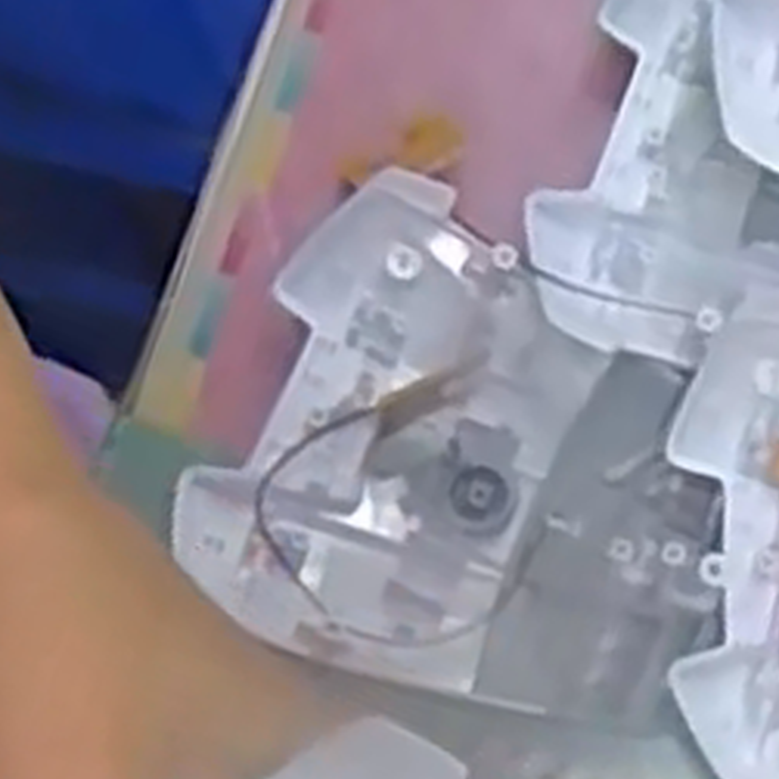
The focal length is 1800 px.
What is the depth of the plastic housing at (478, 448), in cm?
37.0
